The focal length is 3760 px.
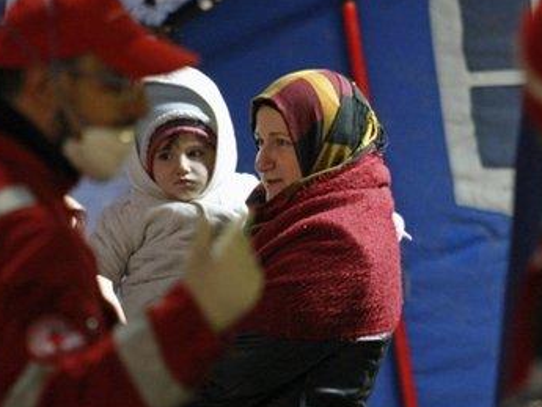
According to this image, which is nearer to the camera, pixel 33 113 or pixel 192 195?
pixel 33 113

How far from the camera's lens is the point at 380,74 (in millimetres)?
10650

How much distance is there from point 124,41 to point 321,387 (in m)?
2.55

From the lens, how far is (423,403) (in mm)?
10861

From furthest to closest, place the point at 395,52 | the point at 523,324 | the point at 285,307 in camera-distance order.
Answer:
the point at 395,52
the point at 285,307
the point at 523,324

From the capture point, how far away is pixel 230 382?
7.41 meters

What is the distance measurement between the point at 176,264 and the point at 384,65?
2.71 metres

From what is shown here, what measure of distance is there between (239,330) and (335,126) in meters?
0.63

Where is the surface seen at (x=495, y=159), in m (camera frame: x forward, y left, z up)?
(10.57, -0.63, 0.12)

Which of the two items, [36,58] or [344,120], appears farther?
[344,120]

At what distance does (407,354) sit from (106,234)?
8.52 ft

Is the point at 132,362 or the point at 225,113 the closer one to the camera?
the point at 132,362

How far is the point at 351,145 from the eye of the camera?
8002 mm

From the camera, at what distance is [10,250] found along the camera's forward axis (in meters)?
4.80

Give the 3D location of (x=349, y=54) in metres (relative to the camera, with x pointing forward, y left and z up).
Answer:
(10.62, -0.22, 0.42)

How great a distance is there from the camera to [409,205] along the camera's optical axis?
10685 millimetres

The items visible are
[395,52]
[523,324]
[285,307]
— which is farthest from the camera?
[395,52]

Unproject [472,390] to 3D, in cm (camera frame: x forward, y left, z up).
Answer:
(1079, -58, -54)

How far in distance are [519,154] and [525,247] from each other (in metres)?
0.15

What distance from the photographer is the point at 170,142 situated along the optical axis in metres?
8.30

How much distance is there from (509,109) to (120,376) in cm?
592

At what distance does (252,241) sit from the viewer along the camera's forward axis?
25.5 feet

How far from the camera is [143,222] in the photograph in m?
8.20
